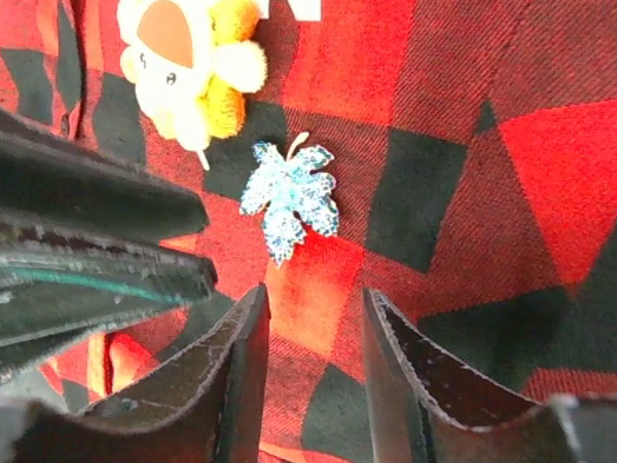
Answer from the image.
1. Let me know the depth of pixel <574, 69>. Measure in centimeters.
10.8
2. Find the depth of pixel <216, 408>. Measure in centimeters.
7.8
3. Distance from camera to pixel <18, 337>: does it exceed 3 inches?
Yes
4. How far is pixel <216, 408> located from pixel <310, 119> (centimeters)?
10.2
